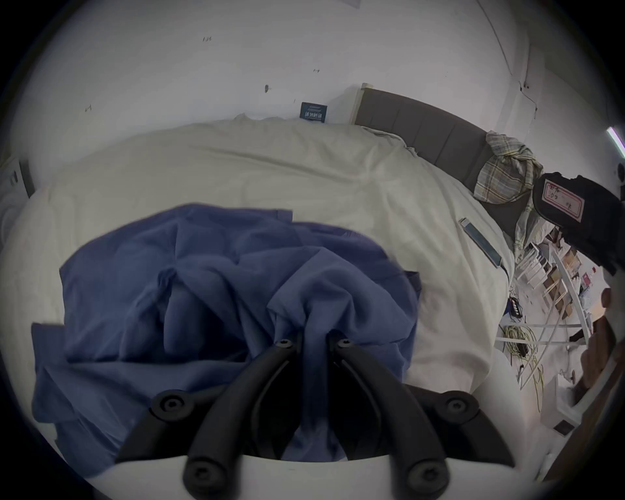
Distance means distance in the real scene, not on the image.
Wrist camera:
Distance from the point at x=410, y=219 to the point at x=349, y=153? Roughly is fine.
11 in

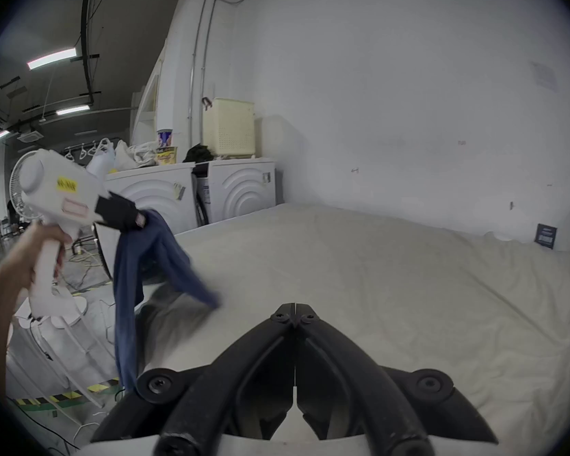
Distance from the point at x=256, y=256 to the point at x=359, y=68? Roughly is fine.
49 in

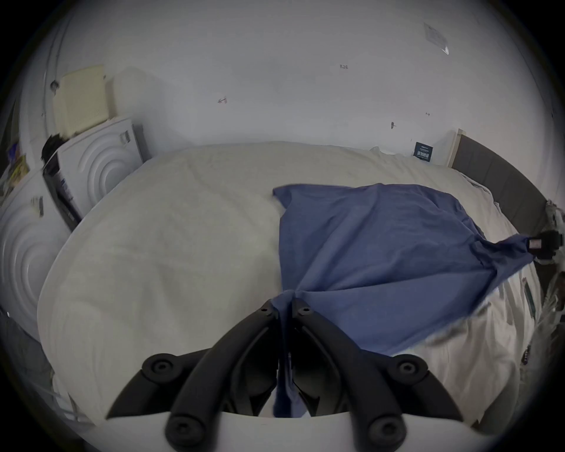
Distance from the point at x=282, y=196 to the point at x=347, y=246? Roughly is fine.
8 in

